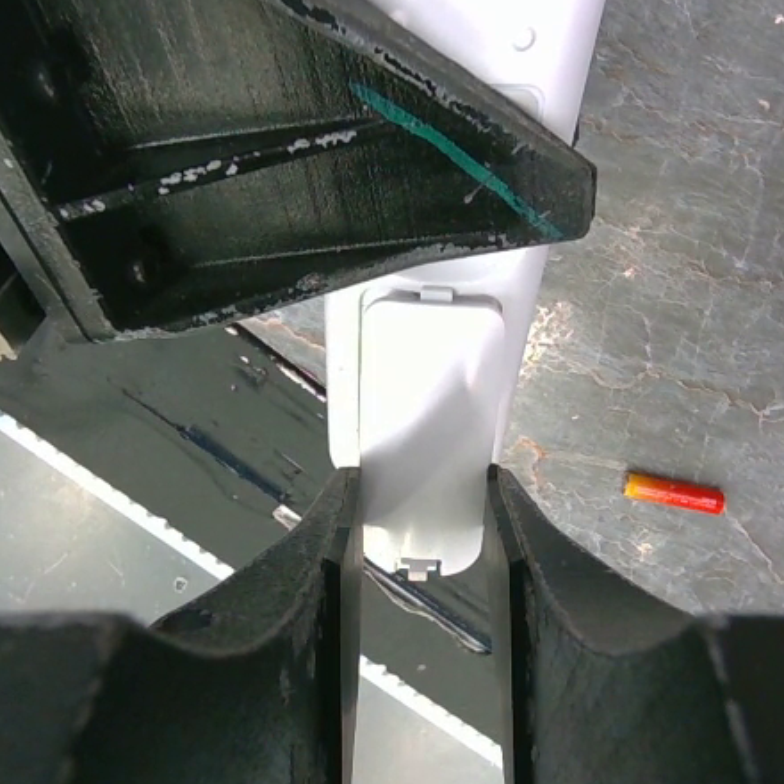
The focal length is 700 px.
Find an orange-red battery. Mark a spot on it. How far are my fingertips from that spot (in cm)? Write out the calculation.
Where the fingertips would meet: pixel (424, 482), depth ≈ 14.9 cm
Orange-red battery: pixel (665, 492), depth ≈ 30.2 cm
Ahead = object depth − fingertip depth = 30.2 − 14.9 = 15.3 cm
Right of the fingertips ≈ 10.2 cm
Down from the fingertips ≈ 2.3 cm
Total distance = √(ahead² + right² + down²) = √(15.3² + 10.2² + 2.3²) = 18.5 cm
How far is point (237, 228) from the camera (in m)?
0.113
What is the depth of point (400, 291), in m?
0.126
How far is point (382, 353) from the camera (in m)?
0.129
